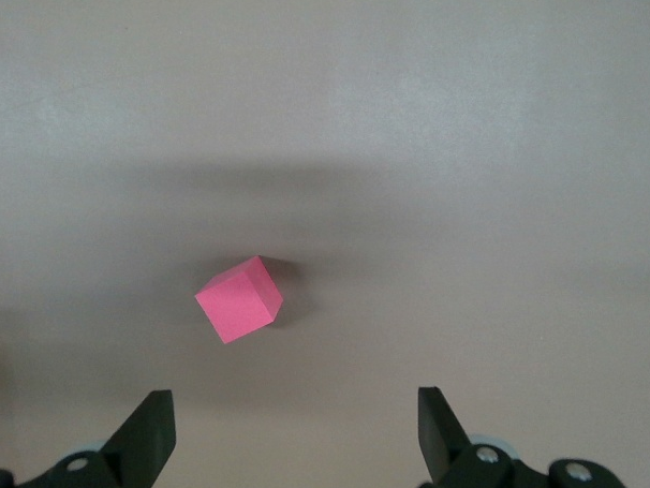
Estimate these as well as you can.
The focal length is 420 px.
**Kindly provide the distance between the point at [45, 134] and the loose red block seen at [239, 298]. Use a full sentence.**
Going straight from the point at [45, 134] to the loose red block seen at [239, 298] covers 11.3 in.

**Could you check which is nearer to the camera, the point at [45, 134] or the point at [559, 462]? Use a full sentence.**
Of the two, the point at [45, 134] and the point at [559, 462], the one nearest the camera is the point at [559, 462].

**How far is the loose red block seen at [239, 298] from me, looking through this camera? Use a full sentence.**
Measured from the camera, the loose red block seen at [239, 298] is 16.3 in away.

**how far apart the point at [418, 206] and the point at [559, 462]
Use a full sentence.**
distance from the point at [418, 206] to the point at [559, 462] is roughly 13.9 in

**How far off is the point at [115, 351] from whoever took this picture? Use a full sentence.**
Relative to the camera, the point at [115, 351] sits at a depth of 20.0 in.

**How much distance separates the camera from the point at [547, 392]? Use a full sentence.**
From where the picture was taken, the point at [547, 392] is about 18.7 in away.

